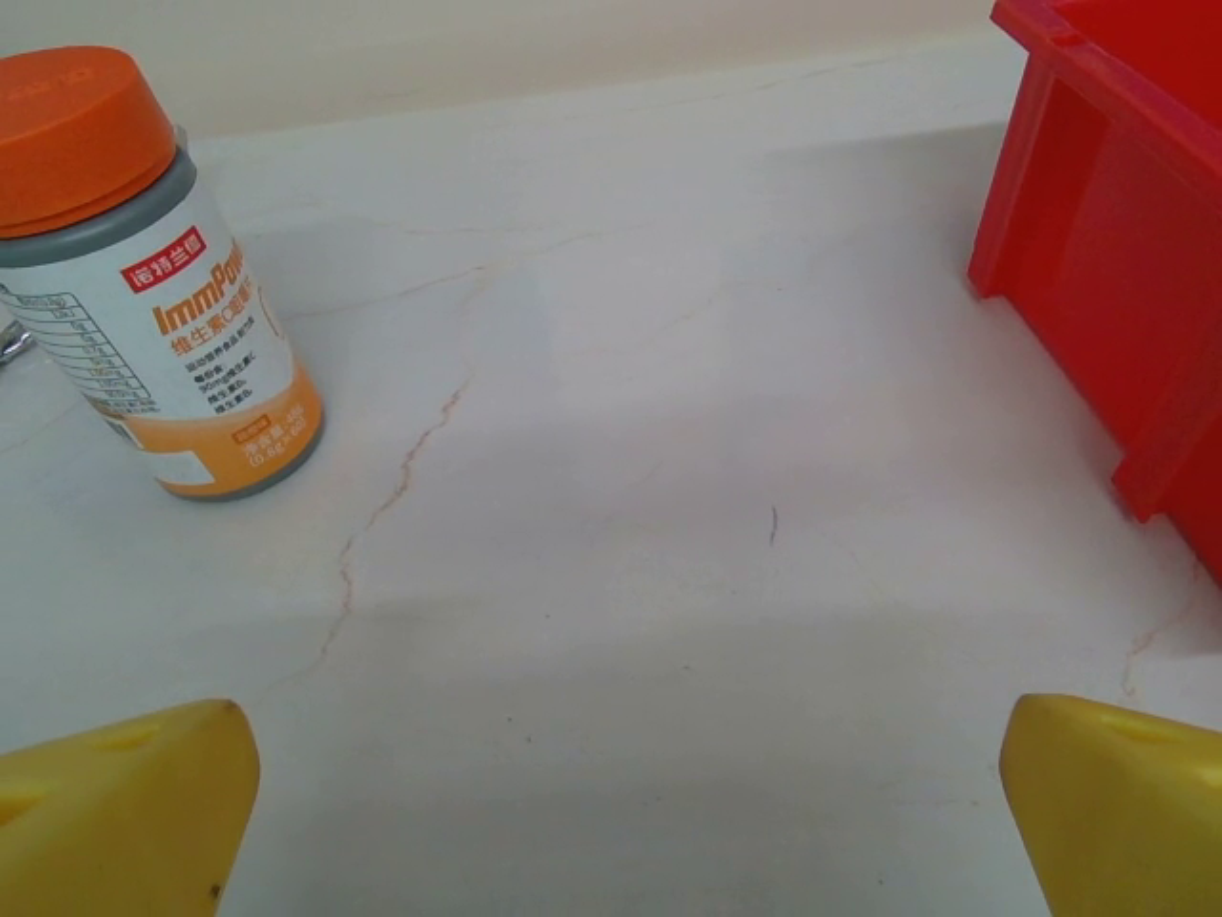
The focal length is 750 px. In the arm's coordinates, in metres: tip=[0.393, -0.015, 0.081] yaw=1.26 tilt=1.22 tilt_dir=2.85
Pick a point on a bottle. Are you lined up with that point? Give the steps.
Bottle: pixel (163, 287)
Where the gripper would land if lowered straight down: (654, 887)
Gap right in the image ≈ -0.106 m
Gap up in the image ≈ 0.110 m
Image right, in the arm's axes = (cos(yaw), sin(yaw)) = (cos(1.26), sin(1.26)) = (0.306, 0.952)
Image up, in the arm's axes = (-sin(yaw), cos(yaw)) = (-0.952, 0.306)
Move = gap right × image right + gap up × image up = -0.106 × (0.306, 0.952) + 0.110 × (-0.952, 0.306) = (-0.137, -0.067) m
Target = tip + move = (0.393, -0.015) + (-0.137, -0.067) = (0.256, -0.082) m
Length of the move = √((-0.137)² + (-0.067)²) = 0.153 m
Lined up (within 0.02 m)? 0.153 ≥ 0.02, so no
